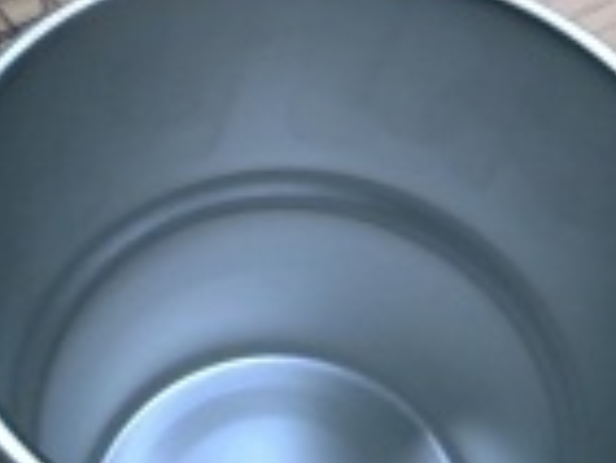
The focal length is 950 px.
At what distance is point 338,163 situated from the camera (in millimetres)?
140

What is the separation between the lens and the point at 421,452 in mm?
165

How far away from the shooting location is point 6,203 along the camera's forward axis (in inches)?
4.15

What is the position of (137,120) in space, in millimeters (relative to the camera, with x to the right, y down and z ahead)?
(-23, -15, 123)

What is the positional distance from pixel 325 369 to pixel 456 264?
38 mm

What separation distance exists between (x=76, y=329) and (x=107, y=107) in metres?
0.035

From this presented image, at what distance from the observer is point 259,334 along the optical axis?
6.53 inches

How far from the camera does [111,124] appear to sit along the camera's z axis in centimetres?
12.0

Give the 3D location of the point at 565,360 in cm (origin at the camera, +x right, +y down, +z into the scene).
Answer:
(3.4, 1.7, 12.8)

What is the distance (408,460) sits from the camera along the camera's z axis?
16.5 cm

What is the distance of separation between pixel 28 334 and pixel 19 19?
130 millimetres

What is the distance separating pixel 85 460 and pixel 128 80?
6.5 cm

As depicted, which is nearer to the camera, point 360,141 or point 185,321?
point 360,141

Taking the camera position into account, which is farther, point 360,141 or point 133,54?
point 360,141

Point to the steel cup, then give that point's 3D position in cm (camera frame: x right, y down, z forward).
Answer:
(329, 307), at (0.3, 1.2, 16.1)

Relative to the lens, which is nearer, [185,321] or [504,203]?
[504,203]

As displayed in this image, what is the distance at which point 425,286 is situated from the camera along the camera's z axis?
15.0 cm

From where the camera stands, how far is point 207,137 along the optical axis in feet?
0.436
